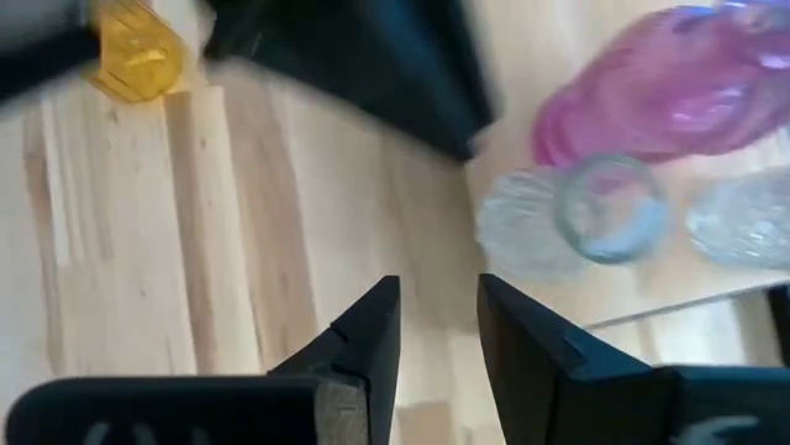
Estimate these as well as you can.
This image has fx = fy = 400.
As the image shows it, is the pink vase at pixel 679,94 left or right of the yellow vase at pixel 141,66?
right
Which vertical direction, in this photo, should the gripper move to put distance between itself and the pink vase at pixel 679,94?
down
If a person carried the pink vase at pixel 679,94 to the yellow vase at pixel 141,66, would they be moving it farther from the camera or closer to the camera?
farther
